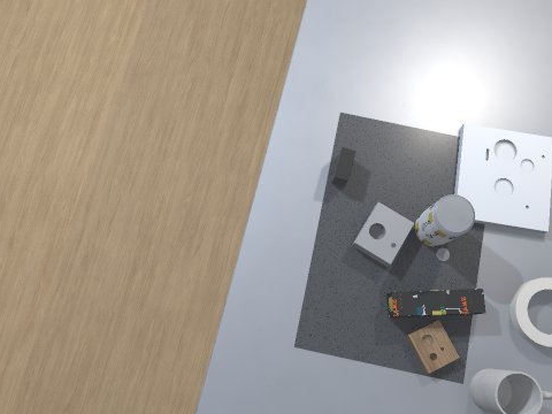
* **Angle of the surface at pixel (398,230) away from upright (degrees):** 90
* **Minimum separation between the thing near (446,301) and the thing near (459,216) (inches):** 3.1
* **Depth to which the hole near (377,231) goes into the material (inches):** 0.8
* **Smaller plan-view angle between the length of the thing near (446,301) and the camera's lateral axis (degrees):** 2
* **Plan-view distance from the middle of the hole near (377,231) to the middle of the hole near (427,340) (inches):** 7.8
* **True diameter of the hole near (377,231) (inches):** 1.1
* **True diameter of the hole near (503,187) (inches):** 1.4
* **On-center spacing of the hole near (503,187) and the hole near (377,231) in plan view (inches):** 9.6
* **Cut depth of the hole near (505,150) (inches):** 0.3
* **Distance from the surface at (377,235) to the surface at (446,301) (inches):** 6.3
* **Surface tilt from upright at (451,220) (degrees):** 90
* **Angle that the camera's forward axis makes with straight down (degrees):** 13
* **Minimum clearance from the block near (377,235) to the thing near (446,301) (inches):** 1.8
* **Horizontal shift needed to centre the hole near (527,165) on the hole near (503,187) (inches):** 2.4
